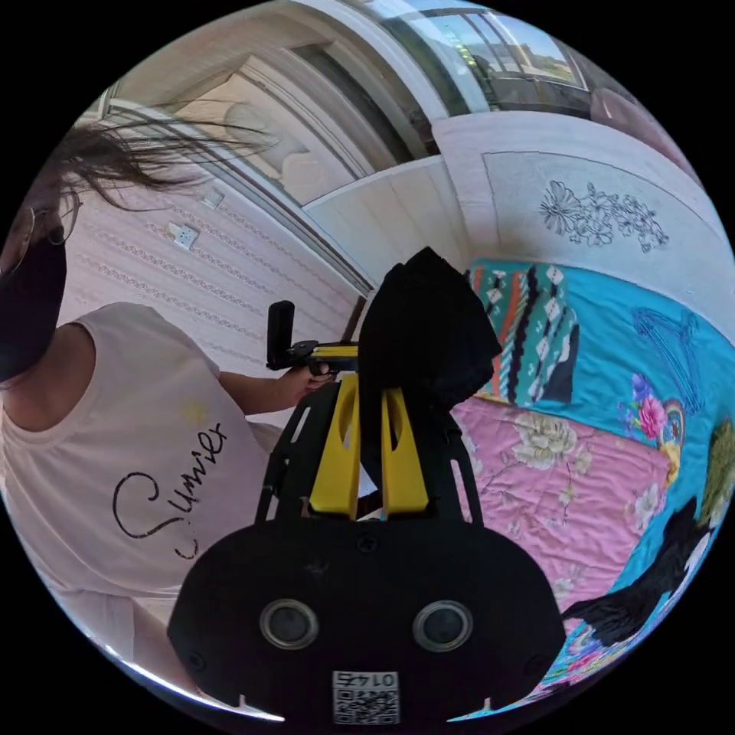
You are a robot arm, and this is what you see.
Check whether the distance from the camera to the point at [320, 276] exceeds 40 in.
Yes

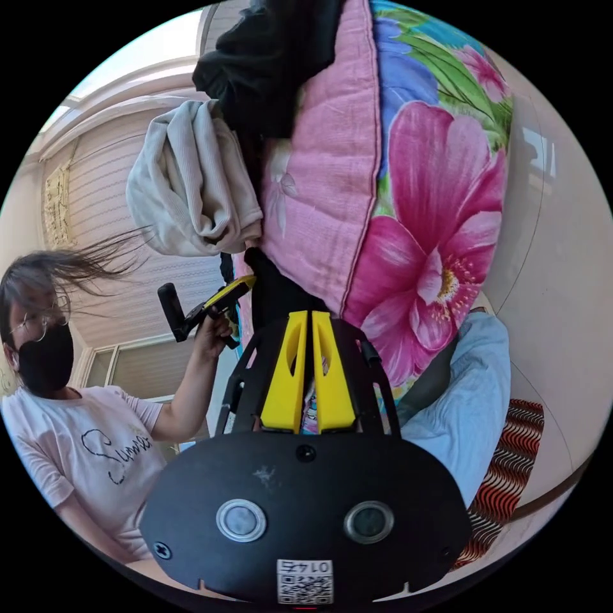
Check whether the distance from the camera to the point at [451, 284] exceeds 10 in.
No

